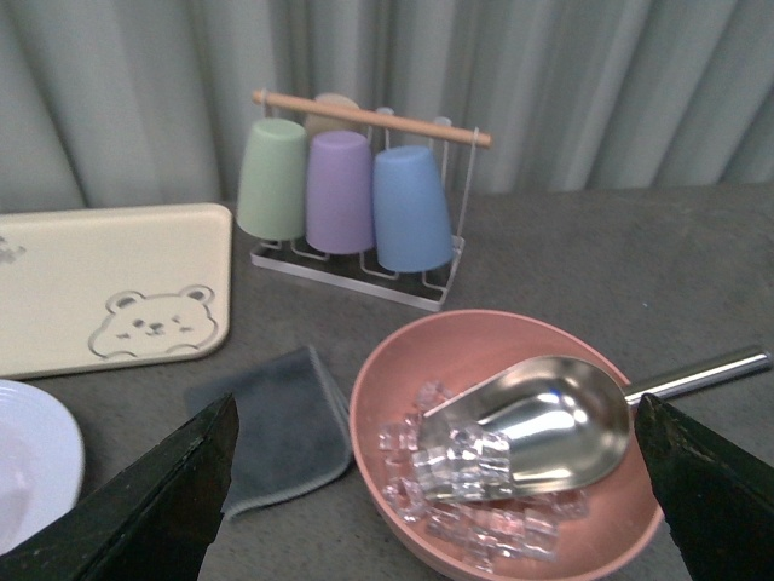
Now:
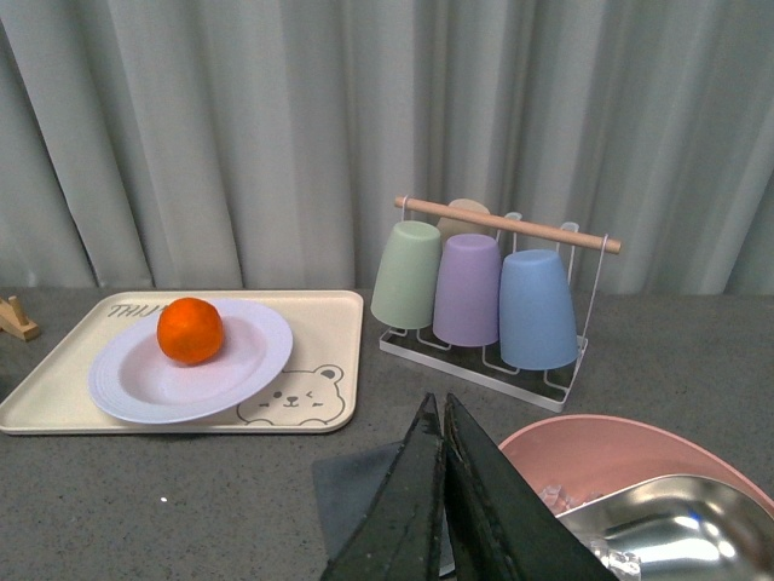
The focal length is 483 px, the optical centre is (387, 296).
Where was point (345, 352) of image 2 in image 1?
[213, 271]
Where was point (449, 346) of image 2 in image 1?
[326, 255]
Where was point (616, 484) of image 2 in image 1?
[488, 372]
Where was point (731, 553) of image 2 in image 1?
[583, 419]
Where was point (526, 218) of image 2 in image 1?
[400, 117]
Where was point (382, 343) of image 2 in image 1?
[255, 257]
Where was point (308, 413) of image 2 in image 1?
[176, 339]
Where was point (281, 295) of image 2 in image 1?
[134, 214]
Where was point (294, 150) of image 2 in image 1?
[122, 33]
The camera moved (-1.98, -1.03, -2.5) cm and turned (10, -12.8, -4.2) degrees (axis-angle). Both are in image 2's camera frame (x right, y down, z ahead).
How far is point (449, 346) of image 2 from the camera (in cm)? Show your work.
Match in image 1: (326, 255)
Lens distortion: small
Without the rotation = (326, 255) rotated by (-10, 12.8, 4.2) degrees = (435, 339)
Disparity in x = 435 - 449 = -14 px
Pixels from centre = 435 - 387 = 48 px
Depth = (focal length * move right - pixels from centre * move ahead) / disparity = (483 * (-1.98) - 48 * (-2.5)) / (-14) = (-956.34 - (-120)) / (-14) = -836.34 / (-14) = 59.7 cm
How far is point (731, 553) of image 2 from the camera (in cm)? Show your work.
Match in image 1: (583, 419)
Lens distortion: small
Without the rotation = (583, 419) rotated by (-10, 12.8, 4.2) degrees = (729, 560)
Disparity in y = 560 - 553 = 7 px, too small to triangulate
Estimated depth ~ 29.9 cm
